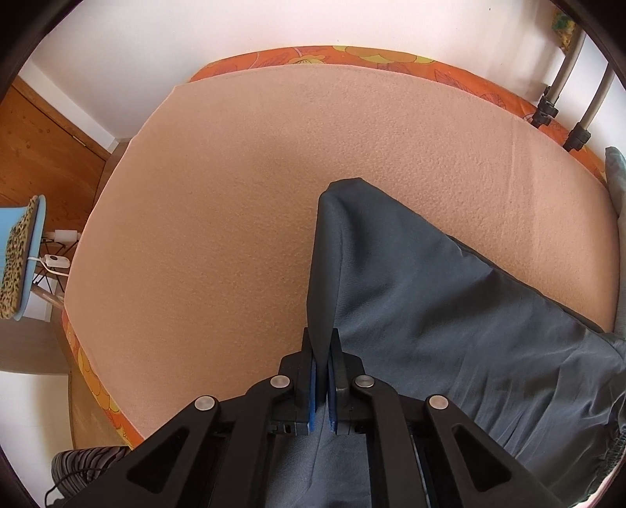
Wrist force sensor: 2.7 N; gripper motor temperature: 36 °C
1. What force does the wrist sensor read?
2.7 N
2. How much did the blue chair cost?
Can't tell from the photo.
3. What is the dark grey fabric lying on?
A padded, peach-coloured surface.
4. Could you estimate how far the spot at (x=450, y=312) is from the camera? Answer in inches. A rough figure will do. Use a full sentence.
Seen from the camera, the spot at (x=450, y=312) lies at a depth of 5 inches.
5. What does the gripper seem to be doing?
Handling or folding dark grey cloth.
